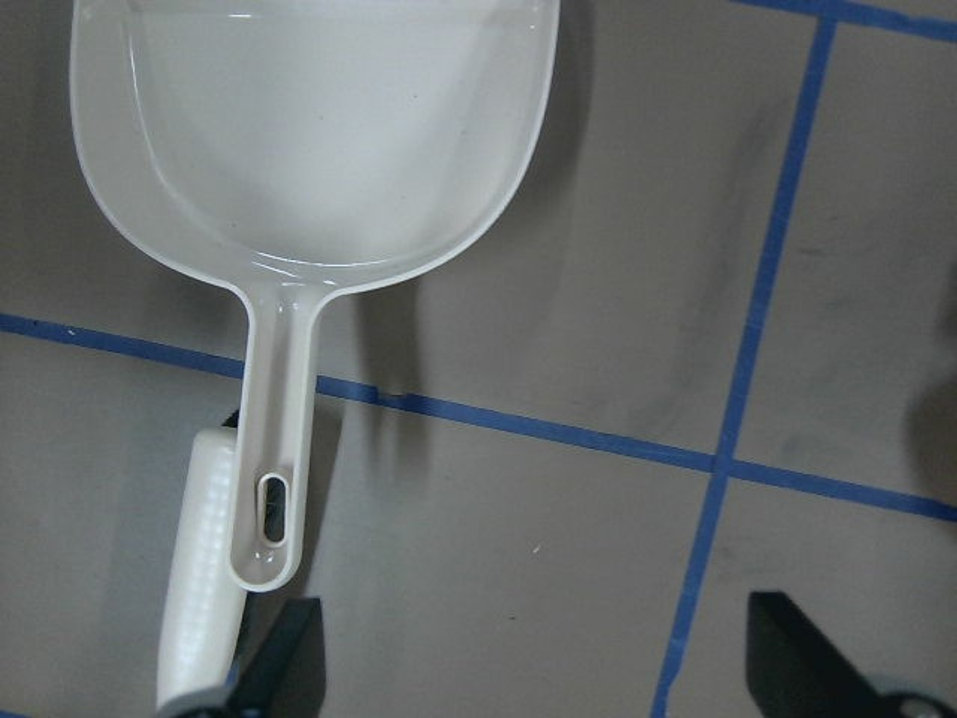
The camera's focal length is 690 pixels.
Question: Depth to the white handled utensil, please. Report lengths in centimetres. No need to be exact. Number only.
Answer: 33

